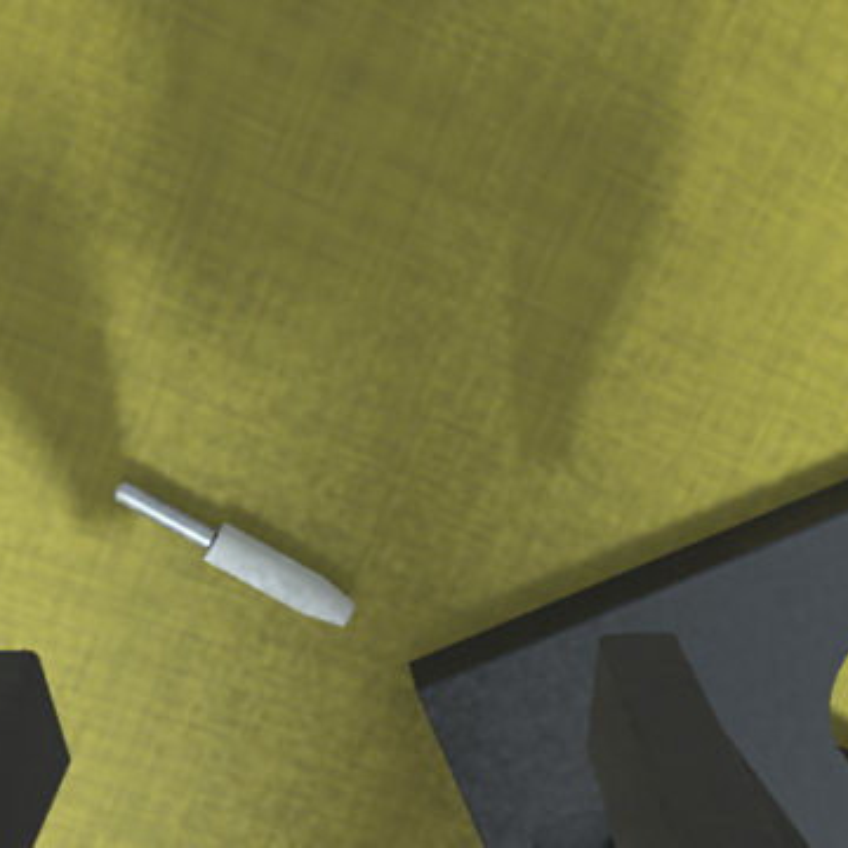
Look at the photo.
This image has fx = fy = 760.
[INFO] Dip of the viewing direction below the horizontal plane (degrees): 75
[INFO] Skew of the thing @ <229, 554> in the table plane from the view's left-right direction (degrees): 34
